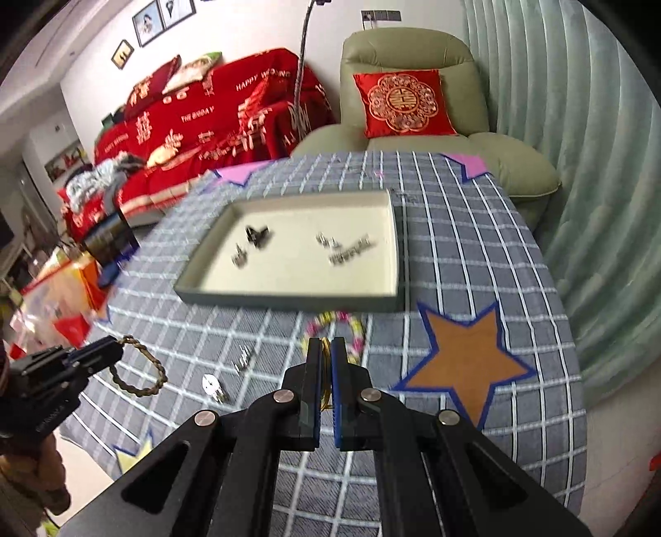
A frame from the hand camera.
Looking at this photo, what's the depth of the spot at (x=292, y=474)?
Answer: approx. 7.0 inches
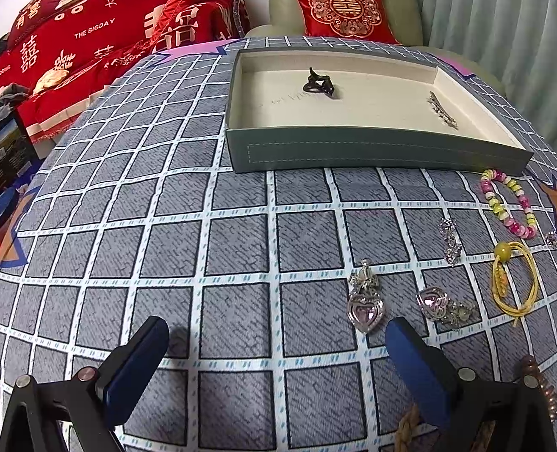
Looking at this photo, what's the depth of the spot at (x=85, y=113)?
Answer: approx. 10.8 inches
